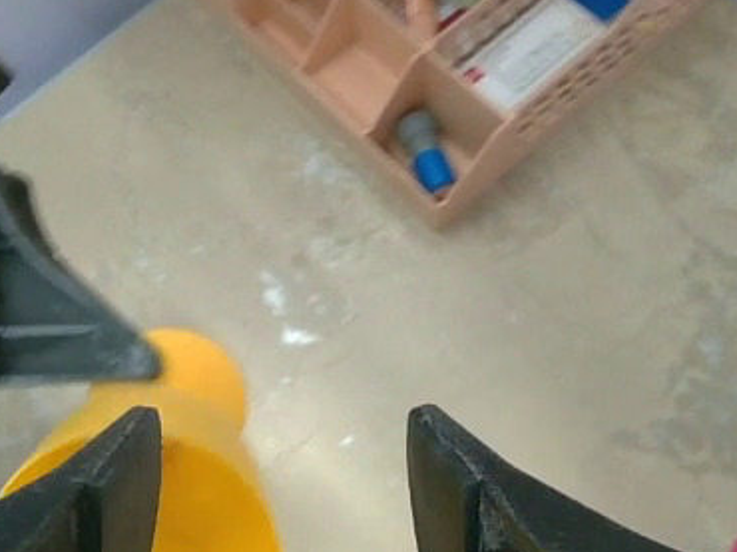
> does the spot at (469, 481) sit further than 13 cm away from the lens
no
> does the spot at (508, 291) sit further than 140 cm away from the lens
no
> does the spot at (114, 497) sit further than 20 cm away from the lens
no
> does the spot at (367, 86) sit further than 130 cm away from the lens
no
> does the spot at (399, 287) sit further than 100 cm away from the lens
no
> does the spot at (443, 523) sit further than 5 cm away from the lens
yes
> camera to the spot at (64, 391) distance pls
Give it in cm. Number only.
58.0
